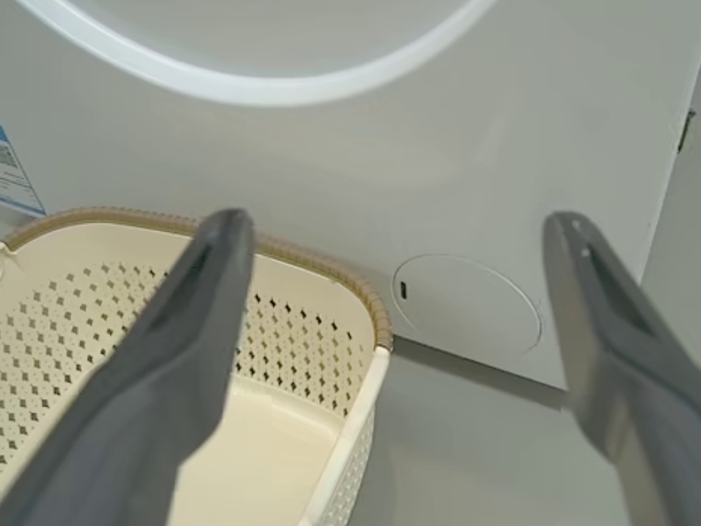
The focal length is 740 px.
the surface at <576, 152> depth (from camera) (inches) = 15.1
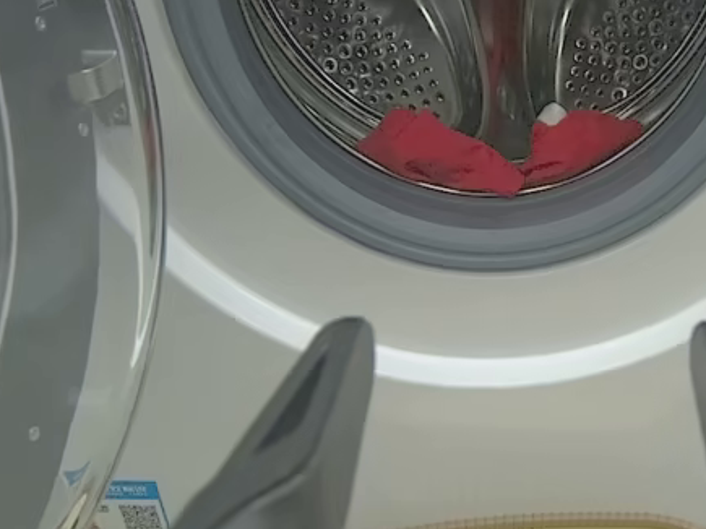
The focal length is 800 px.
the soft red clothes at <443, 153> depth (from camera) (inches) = 20.1
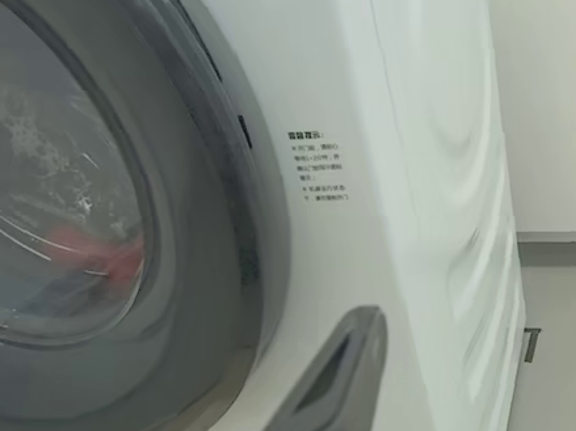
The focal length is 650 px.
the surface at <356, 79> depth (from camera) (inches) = 14.3
